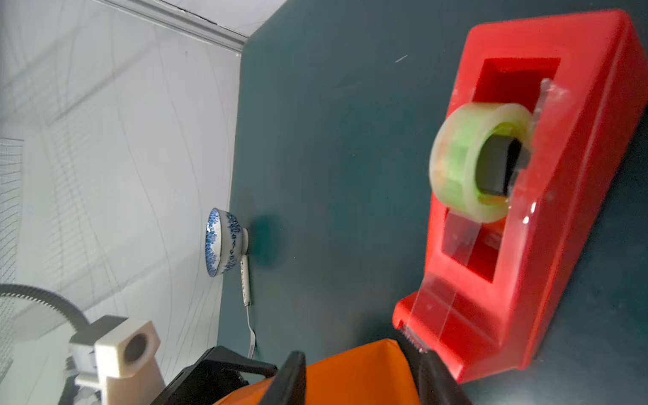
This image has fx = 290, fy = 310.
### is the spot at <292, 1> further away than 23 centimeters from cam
Yes

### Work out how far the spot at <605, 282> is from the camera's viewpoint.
Around 12.2 centimeters.

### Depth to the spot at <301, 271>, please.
It's roughly 38.6 centimeters from the lens.

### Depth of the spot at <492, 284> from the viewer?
Roughly 11.9 centimeters from the viewpoint.

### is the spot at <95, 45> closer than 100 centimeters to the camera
Yes

